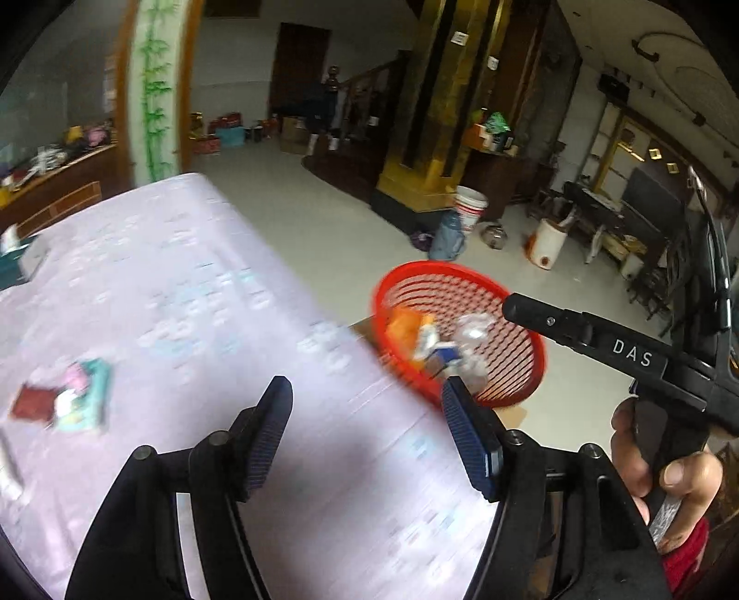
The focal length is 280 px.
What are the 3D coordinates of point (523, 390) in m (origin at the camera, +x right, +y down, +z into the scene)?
(0.151, 0.081, 0.240)

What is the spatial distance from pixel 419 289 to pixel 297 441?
0.793 feet

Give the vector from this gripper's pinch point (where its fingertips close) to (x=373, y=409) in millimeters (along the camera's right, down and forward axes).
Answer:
(4, 48, 92)

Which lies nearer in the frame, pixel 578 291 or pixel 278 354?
pixel 278 354

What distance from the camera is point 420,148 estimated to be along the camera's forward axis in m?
1.704

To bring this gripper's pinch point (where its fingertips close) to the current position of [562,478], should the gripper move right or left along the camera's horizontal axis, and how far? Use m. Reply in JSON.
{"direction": "right", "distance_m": 0.056}

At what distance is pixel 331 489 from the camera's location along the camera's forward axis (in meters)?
0.170

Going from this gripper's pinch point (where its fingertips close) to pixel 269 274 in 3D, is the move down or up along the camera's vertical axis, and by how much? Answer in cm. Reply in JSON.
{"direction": "up", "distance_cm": 7.4}

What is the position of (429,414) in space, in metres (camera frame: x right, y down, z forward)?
(0.053, 0.092, 0.228)

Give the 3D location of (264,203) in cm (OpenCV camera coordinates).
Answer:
(-85.0, -85.1, 210.4)

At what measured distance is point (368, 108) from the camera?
8.877ft

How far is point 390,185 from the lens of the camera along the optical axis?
79.39 inches

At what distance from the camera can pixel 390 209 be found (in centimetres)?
210.3

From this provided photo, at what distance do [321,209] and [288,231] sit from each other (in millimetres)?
436

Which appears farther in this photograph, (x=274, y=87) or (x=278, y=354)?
(x=274, y=87)

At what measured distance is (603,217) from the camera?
7.321ft

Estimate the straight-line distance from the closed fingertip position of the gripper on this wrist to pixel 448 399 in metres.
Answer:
0.041

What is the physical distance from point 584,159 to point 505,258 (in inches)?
128.69

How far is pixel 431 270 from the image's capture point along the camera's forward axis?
14.06 inches

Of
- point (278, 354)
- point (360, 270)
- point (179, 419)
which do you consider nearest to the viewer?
point (179, 419)

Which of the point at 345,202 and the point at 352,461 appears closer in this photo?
the point at 352,461

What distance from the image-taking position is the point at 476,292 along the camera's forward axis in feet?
1.198

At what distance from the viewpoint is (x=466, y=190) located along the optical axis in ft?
7.166

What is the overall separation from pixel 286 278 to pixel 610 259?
194.57 inches

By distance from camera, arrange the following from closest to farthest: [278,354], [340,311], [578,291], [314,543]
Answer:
[314,543] < [278,354] < [340,311] < [578,291]

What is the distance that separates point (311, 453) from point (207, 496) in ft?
0.506

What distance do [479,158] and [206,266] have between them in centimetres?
245.0
